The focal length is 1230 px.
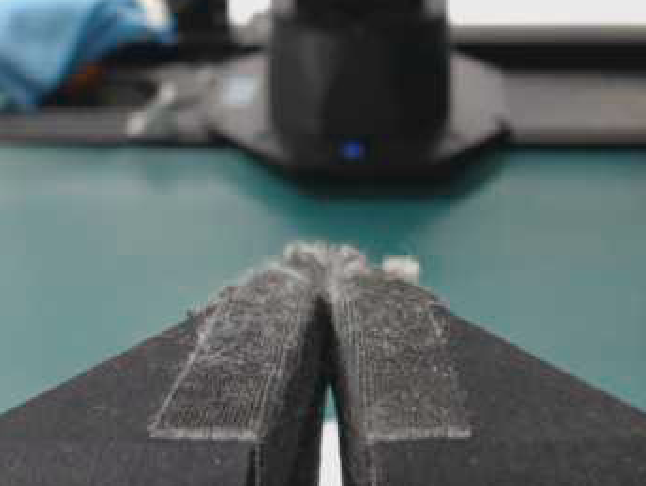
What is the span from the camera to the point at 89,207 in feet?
2.491

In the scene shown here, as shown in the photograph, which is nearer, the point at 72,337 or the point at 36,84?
the point at 72,337

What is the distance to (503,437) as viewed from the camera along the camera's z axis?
87 mm

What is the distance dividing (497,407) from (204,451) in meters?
0.023

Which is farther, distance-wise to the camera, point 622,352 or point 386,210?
point 386,210

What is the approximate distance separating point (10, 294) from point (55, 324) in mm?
42

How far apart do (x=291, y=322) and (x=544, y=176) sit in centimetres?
68.9

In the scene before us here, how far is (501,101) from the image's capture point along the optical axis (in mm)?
844

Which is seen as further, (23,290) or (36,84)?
(36,84)

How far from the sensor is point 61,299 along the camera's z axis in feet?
2.203

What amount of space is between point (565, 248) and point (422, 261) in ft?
0.283

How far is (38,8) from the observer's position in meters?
0.874

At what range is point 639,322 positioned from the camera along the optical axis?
654mm

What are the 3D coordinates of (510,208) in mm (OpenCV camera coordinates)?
(116, -21, 758)

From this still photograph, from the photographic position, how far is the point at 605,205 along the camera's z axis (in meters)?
0.762

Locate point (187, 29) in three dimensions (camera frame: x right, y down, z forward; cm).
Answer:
(-10.4, -16.4, 94.5)

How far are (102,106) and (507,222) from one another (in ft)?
1.019

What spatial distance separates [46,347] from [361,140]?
0.248 meters

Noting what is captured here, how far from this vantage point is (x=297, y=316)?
128 millimetres

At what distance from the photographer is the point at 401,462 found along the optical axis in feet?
0.278

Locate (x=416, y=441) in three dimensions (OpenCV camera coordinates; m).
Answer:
(0.007, 0.014, 0.087)
